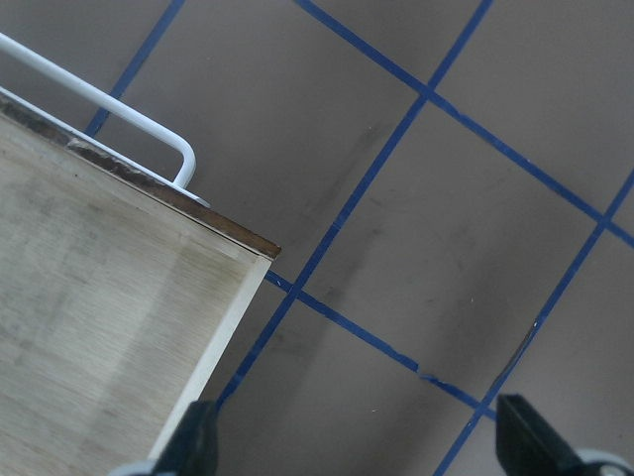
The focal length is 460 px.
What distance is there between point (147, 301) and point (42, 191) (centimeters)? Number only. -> 10.9
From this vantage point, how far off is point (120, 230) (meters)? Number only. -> 0.336
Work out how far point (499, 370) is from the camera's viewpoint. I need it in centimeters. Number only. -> 48.8
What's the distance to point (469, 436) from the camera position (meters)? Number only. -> 0.491
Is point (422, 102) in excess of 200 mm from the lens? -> Yes
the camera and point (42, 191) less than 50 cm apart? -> Yes
